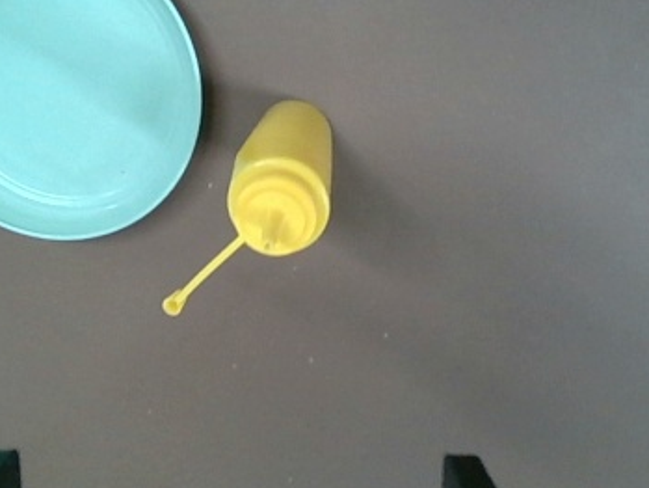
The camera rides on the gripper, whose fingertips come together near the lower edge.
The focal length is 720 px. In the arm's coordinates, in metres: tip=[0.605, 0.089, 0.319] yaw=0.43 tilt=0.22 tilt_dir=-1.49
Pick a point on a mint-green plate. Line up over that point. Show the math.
Mint-green plate: pixel (43, 64)
Spot straight below the gripper: (285, 220)
Error right in the image ≈ -0.165 m
Error up in the image ≈ 0.050 m
Image right, in the arm's axes = (cos(yaw), sin(yaw)) = (cos(0.43), sin(0.43)) = (0.909, 0.417)
Image up, in the arm's axes = (-sin(yaw), cos(yaw)) = (-0.417, 0.909)
Move = error right × image right + error up × image up = -0.165 × (0.909, 0.417) + 0.050 × (-0.417, 0.909) = (-0.171, -0.023) m
Goal = tip + move = (0.605, 0.089) + (-0.171, -0.023) = (0.434, 0.066) m
Length of the move = √((-0.171)² + (-0.023)²) = 0.173 m
Lined up before moving (within 0.02 m)? 0.173 ≥ 0.02, so no
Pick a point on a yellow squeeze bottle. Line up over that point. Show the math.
Yellow squeeze bottle: pixel (278, 194)
Spot straight below the gripper: (285, 220)
Error right in the image ≈ -0.004 m
Error up in the image ≈ 0.012 m
Image right, in the arm's axes = (cos(yaw), sin(yaw)) = (cos(0.43), sin(0.43)) = (0.909, 0.417)
Image up, in the arm's axes = (-sin(yaw), cos(yaw)) = (-0.417, 0.909)
Move = error right × image right + error up × image up = -0.004 × (0.909, 0.417) + 0.012 × (-0.417, 0.909) = (-0.009, 0.009) m
Goal = tip + move = (0.605, 0.089) + (-0.009, 0.009) = (0.596, 0.098) m
Length of the move = √((-0.009)² + 0.009²) = 0.013 m
Lined up before moving (within 0.02 m)? 0.013 < 0.02, so yes
